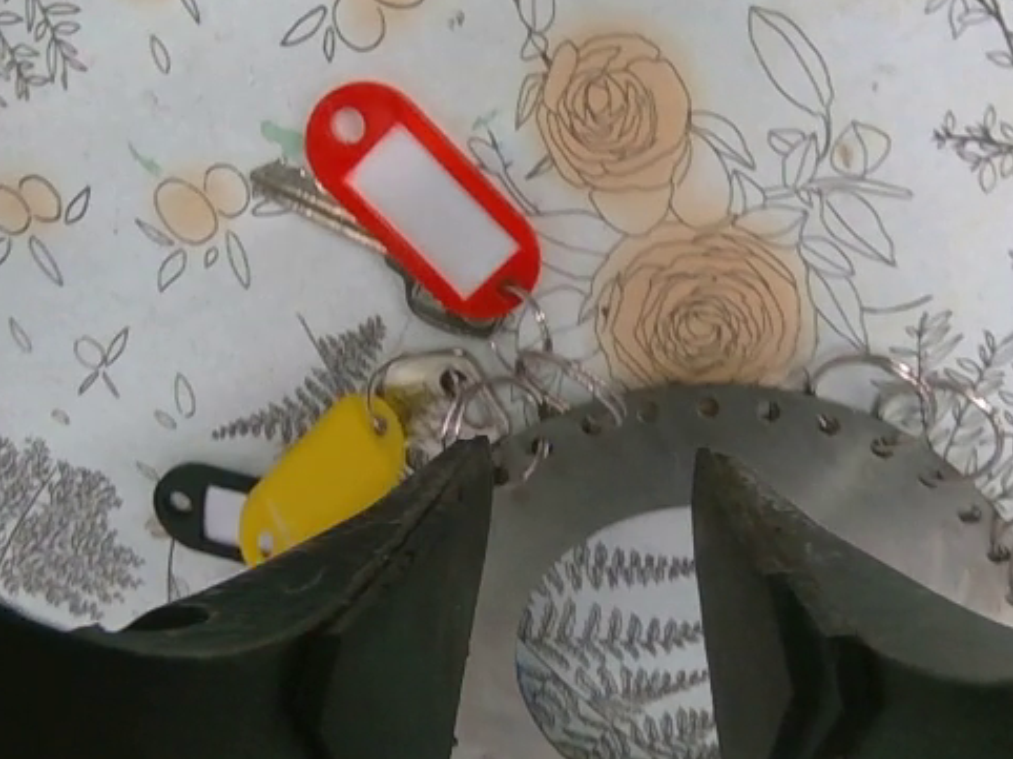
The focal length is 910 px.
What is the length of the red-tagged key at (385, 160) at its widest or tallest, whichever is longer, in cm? Probably 4.8 centimeters.
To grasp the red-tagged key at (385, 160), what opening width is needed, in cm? Somewhere near 2.2 centimeters.
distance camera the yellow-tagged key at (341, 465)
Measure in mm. That's 178 millimeters.
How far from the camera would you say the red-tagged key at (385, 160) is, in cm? 15.8 centimeters or so.
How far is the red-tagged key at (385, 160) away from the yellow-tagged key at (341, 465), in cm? Approximately 6.1 centimeters.
